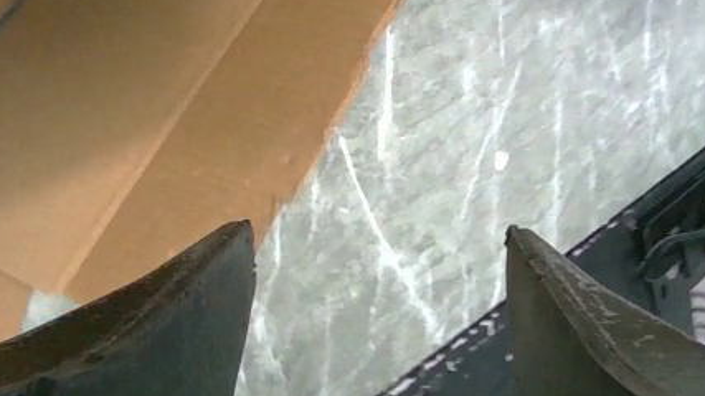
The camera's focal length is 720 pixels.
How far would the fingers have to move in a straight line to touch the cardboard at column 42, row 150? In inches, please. 5.7 inches
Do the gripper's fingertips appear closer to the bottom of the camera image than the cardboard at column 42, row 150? yes
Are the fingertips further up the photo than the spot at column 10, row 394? yes
